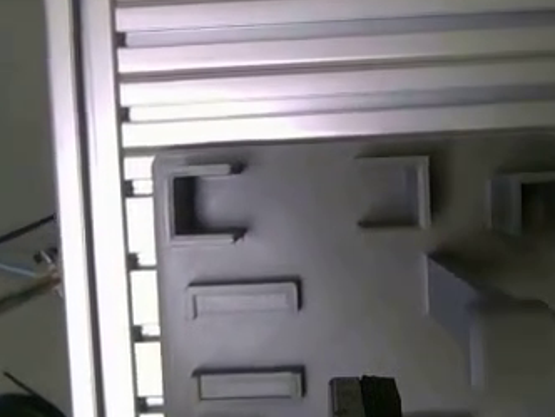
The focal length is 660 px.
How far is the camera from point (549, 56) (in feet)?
1.125

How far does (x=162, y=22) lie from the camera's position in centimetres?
35.5

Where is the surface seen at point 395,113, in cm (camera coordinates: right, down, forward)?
(6.3, -5.1, 35.0)

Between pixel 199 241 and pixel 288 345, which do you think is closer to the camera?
pixel 199 241

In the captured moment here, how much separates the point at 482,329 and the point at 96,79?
0.807 feet

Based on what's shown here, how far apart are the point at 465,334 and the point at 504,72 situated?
0.579 feet

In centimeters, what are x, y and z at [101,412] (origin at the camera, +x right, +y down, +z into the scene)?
(-9.7, 11.3, 37.1)

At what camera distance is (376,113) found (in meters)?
0.350

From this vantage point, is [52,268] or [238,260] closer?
[238,260]

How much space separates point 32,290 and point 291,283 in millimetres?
508

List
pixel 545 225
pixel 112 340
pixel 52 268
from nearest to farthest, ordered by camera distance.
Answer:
pixel 545 225
pixel 112 340
pixel 52 268

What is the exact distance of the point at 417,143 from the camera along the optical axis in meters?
0.346

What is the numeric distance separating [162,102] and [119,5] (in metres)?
0.057

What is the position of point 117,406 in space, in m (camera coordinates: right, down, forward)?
(-0.087, 0.108, 0.368)

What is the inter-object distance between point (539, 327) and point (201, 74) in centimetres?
22.2

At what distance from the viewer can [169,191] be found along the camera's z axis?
12.43 inches

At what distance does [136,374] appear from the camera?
36.7 cm

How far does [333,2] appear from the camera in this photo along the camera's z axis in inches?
13.72

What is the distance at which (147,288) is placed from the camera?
1.190 feet

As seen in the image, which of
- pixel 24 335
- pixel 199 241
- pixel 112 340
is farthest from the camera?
pixel 24 335

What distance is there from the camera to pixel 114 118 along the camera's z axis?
35.9 cm

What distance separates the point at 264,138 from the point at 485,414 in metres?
0.189

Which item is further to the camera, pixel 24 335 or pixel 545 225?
pixel 24 335
